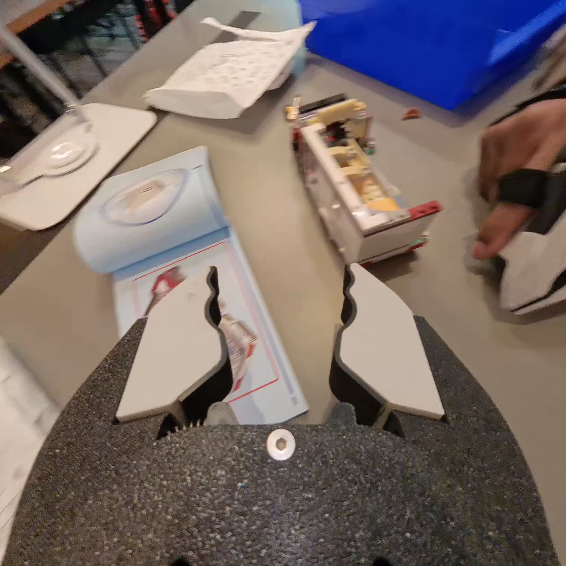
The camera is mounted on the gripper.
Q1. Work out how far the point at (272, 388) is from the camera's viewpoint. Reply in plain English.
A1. Along the camera's viewing axis, the point at (272, 388) is 0.177 m out.

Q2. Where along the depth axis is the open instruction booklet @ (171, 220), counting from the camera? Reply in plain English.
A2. The distance from the camera to the open instruction booklet @ (171, 220) is 0.209 m.

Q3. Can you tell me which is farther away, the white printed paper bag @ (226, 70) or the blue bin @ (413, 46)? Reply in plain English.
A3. Checking the white printed paper bag @ (226, 70) against the blue bin @ (413, 46), the farther from the camera turns out to be the white printed paper bag.

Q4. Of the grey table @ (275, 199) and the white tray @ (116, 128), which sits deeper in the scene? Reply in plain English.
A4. Ranking the grey table @ (275, 199) and the white tray @ (116, 128) by depth, the farther comes out as the white tray.

